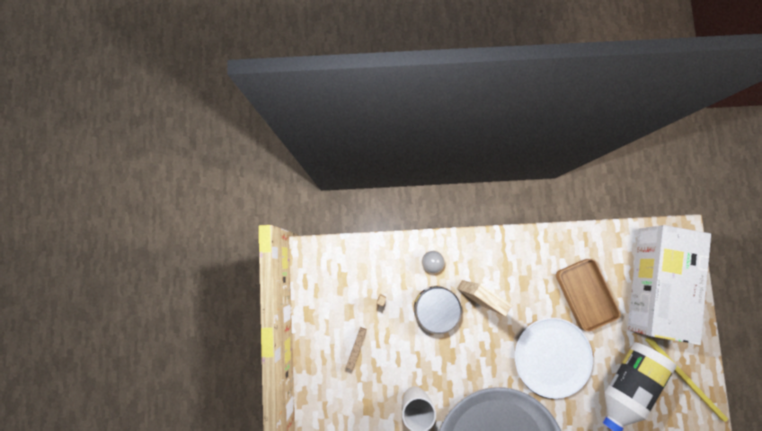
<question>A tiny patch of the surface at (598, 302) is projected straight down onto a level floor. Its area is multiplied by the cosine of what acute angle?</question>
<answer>Approx. 0 deg.</answer>
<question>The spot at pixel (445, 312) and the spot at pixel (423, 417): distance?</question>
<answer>Approx. 0.184 m.</answer>
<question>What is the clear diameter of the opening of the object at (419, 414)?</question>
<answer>Approx. 0.050 m.</answer>
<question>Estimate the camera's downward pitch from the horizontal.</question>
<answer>Approx. 84 deg.</answer>
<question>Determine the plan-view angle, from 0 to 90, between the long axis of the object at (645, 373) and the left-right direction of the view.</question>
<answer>Approx. 56 deg.</answer>
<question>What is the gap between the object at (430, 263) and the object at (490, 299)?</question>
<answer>Approx. 0.045 m.</answer>
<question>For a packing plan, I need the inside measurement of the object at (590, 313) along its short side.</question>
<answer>Approx. 0.071 m.</answer>
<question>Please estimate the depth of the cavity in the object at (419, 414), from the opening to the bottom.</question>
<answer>Approx. 0.082 m.</answer>
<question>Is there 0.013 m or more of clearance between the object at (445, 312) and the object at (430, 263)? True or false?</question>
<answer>True.</answer>
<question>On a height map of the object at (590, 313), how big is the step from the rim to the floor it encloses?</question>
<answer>Approx. 0.015 m.</answer>
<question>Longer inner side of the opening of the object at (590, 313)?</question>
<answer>Approx. 0.116 m.</answer>
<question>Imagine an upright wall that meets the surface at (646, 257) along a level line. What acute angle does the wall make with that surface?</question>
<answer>Approx. 0 deg.</answer>
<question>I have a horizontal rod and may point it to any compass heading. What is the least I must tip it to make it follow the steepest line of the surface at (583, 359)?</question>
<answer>Approx. 18 deg.</answer>
